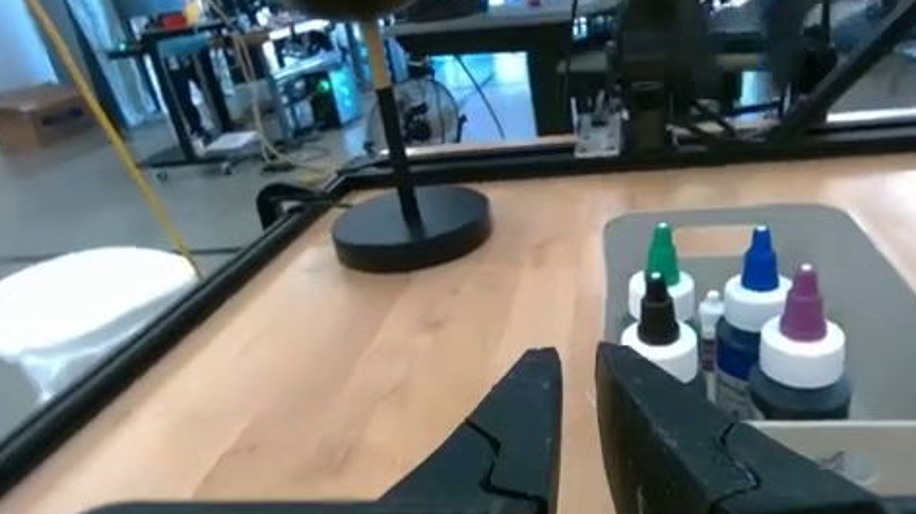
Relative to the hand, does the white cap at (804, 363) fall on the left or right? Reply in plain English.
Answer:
For the white cap at (804, 363), it's right.
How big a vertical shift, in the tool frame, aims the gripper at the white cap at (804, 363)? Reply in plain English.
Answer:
Looks like 5.6 centimeters down.
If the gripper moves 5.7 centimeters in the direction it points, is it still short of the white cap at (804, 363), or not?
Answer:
Yep.
